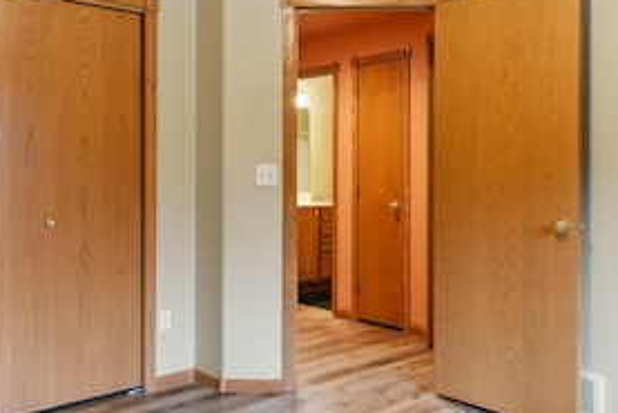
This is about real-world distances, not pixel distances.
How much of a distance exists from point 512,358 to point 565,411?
0.99 ft

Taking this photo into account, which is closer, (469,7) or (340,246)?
(469,7)

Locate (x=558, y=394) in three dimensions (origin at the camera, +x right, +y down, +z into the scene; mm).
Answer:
(1075, 798, 2820)

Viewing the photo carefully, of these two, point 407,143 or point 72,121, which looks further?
point 407,143

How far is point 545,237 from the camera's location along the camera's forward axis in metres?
2.80

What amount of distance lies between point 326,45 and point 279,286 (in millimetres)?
2623

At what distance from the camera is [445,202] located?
3.19 metres

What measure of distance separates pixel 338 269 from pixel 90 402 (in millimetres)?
2502

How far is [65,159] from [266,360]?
4.65 ft

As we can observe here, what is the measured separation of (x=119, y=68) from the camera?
3138mm

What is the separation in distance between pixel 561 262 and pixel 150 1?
233 cm

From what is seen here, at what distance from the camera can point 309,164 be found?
23.2 ft

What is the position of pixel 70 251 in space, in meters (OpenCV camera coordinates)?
(-1.13, 0.20, 3.04)

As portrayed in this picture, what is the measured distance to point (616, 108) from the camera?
8.86ft

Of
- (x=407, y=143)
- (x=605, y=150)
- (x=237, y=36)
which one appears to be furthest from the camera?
(x=407, y=143)

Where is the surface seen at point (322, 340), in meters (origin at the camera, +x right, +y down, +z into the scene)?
(0.09, 0.91, 4.50)

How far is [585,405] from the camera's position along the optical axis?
9.43ft

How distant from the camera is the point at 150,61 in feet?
10.6

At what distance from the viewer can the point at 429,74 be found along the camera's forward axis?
175 inches

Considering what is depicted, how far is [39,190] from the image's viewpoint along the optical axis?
2.92 meters

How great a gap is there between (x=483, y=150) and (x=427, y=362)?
4.96ft

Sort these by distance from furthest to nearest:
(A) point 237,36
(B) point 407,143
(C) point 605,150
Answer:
(B) point 407,143
(A) point 237,36
(C) point 605,150

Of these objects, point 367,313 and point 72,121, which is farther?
point 367,313
